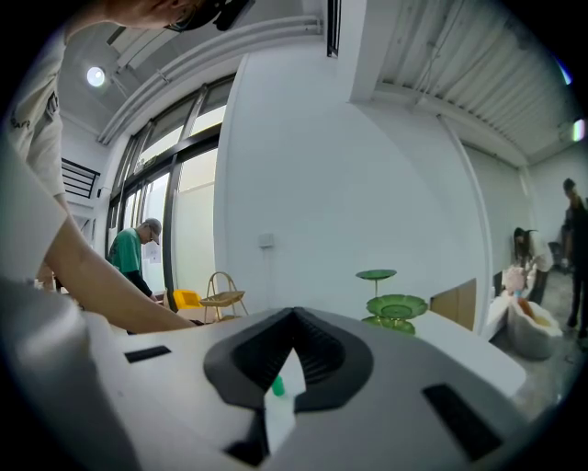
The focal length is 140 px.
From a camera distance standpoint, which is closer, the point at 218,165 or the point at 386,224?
the point at 386,224

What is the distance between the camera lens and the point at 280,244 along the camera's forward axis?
2.751ft

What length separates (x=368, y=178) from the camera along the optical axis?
0.822 metres

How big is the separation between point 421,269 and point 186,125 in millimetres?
3233

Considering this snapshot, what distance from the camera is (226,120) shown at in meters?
0.994

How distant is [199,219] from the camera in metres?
1.295

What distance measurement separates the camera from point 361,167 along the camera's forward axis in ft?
2.736

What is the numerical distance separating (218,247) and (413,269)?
1309 mm

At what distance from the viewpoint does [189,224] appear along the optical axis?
4.300 ft

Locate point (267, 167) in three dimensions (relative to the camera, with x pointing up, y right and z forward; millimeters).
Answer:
(480, -197, 897)

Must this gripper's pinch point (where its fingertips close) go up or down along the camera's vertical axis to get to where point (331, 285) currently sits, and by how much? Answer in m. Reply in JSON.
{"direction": "down", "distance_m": 0.236}

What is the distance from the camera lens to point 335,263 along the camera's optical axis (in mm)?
794

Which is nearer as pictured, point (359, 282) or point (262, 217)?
point (359, 282)

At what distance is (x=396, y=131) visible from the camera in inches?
33.16

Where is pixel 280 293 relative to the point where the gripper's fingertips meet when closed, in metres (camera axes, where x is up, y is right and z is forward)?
(-0.295, -0.088, 0.702)

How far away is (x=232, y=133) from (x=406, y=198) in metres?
1.451

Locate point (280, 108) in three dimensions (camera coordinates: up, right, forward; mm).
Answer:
(1127, -136, 954)

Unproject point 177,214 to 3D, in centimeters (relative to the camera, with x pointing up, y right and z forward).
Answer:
(26.3, -141.2, 135.1)

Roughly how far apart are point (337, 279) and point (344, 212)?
401mm

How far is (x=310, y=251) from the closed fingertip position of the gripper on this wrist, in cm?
71.6

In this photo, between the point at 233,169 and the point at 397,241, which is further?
the point at 233,169

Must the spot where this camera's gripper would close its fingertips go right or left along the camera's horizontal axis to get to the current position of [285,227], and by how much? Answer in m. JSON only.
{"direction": "left", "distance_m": 0.060}

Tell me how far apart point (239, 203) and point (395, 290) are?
1173 millimetres

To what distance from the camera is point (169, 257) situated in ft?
4.121

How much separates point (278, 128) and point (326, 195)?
2.251 ft
